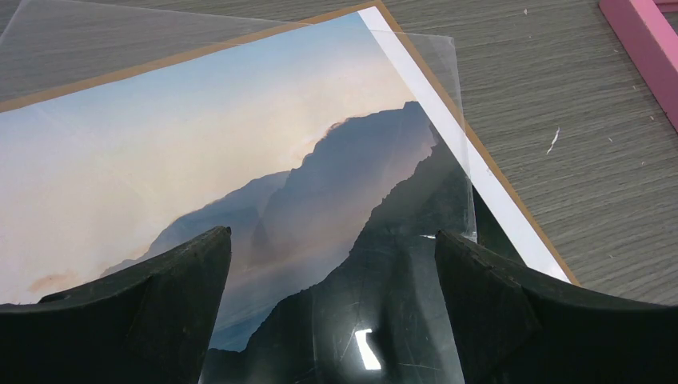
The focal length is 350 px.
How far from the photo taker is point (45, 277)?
6.88 inches

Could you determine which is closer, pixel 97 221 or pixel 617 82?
pixel 97 221

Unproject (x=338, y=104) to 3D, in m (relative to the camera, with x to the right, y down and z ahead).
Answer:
(0.000, -0.060, 0.232)

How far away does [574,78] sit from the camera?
260 mm

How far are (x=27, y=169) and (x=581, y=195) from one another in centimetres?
33.6

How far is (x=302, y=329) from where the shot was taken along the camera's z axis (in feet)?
0.57

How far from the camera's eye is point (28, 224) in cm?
18.5

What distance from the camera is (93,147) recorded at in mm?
206

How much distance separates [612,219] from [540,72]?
0.390 ft

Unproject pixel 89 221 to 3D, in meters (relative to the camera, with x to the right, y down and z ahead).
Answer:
(-0.137, 0.015, 0.188)

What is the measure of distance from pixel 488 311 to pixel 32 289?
211mm

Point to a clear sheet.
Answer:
(424, 72)

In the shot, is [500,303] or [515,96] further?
[515,96]

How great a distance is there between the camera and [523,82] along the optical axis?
0.834 feet

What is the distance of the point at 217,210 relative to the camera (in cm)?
19.6

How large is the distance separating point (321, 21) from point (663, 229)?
271 mm

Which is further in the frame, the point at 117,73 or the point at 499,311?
the point at 117,73

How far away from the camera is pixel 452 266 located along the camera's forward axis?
12.9 centimetres
